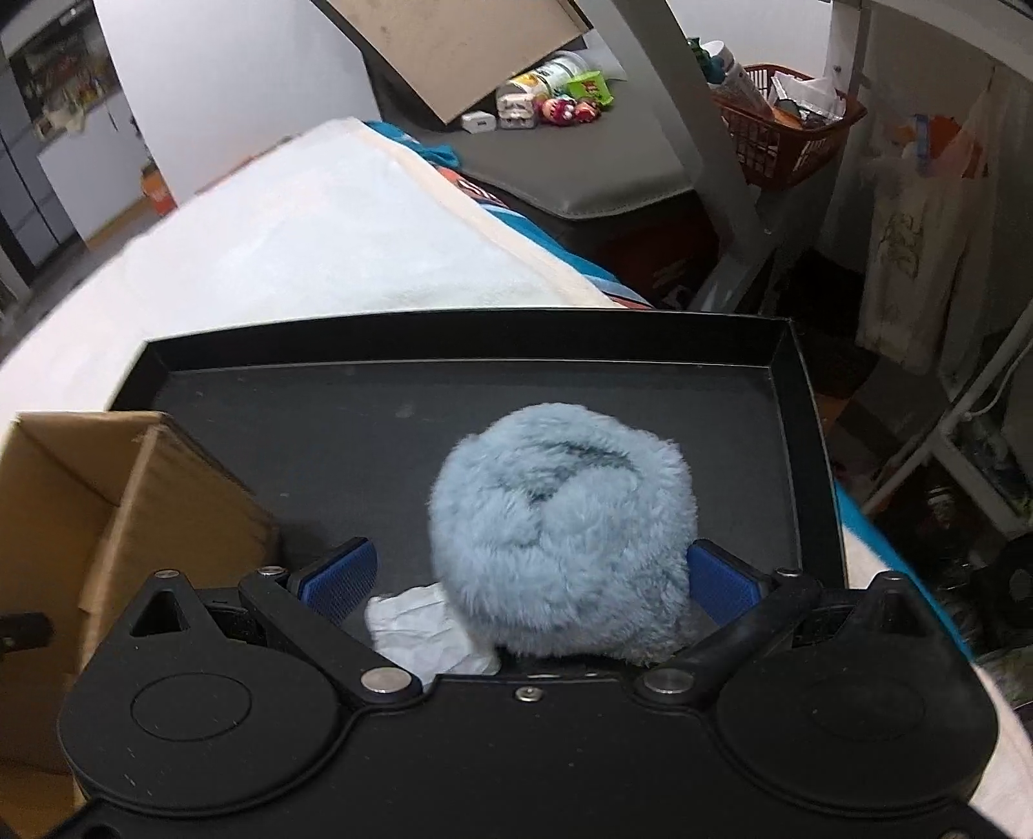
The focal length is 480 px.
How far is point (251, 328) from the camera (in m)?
0.25
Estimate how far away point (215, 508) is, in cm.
14.3
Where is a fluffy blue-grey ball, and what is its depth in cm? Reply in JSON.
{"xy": [562, 549], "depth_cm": 12.3}
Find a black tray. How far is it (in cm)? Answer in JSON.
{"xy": [451, 425], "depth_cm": 23.2}
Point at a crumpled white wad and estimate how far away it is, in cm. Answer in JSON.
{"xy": [420, 630], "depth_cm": 15.3}
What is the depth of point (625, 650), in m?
0.12
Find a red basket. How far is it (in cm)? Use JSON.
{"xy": [787, 135], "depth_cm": 31.6}
